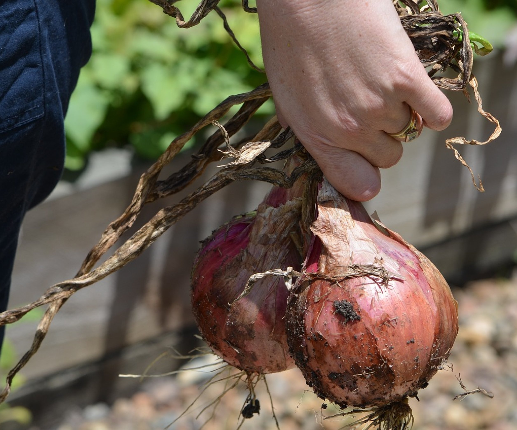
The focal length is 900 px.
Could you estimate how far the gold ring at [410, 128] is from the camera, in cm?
43.7 centimetres
